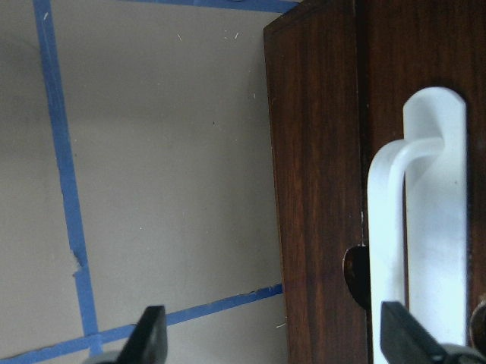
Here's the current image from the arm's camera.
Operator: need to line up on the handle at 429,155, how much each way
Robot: right 3in, up 3in
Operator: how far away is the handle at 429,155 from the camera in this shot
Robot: ~6in
